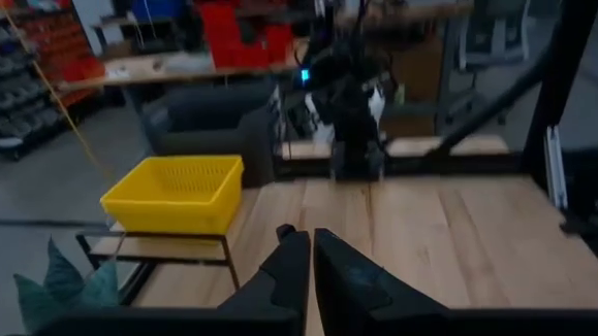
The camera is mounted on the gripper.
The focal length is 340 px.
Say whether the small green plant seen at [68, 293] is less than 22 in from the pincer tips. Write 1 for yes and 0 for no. 1
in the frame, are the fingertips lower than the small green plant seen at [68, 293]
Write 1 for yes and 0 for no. 0.
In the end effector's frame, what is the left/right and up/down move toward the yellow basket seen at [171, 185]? To center the yellow basket seen at [171, 185] on the tool axis, the gripper moves 183 mm to the left and 112 mm down.
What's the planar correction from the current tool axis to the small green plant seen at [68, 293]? It's 233 mm to the left and 162 mm down in the gripper's frame.
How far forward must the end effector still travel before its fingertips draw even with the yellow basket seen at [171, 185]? 379 mm along the approach axis.
